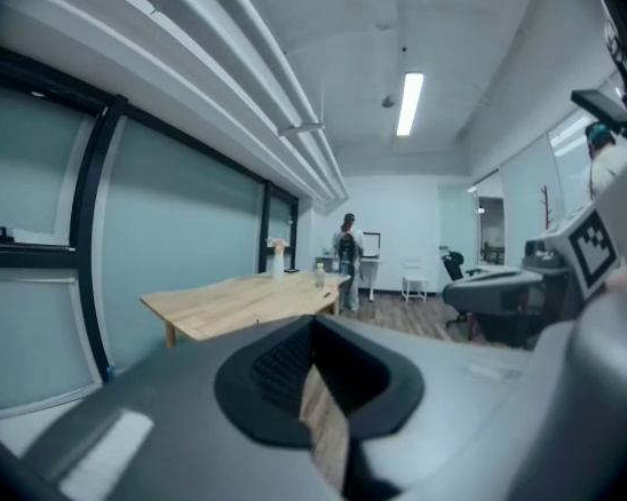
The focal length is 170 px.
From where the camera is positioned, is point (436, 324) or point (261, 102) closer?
point (261, 102)

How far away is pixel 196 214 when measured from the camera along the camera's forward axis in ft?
4.036

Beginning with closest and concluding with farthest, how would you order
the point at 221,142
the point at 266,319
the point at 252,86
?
the point at 266,319 → the point at 252,86 → the point at 221,142

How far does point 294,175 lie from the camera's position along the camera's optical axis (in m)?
2.204

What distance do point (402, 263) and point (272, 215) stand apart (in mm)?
2821

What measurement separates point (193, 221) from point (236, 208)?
1.730ft

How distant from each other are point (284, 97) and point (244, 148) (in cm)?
52.2

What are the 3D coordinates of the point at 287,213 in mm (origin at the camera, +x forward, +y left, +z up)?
(2848, 435, 628)

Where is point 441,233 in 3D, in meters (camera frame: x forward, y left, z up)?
(3.222, -2.730, 0.304)

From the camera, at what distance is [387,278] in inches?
141.34

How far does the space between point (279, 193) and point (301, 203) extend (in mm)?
692

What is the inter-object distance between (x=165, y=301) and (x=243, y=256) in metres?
1.233

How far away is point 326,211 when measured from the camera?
3.968 metres

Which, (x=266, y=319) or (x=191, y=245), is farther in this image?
(x=191, y=245)

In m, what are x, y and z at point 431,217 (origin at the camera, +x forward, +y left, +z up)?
(3.275, -2.557, 0.657)

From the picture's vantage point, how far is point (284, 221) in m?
2.746

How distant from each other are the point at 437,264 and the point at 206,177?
13.758ft

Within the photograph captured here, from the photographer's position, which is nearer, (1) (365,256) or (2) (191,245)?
(2) (191,245)

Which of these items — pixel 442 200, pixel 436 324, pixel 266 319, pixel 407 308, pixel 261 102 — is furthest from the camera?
pixel 442 200

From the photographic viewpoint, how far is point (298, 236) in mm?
3027

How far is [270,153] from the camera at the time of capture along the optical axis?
160.2 cm

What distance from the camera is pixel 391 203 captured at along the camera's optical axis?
3529 mm

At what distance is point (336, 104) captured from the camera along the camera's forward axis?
233.3 centimetres
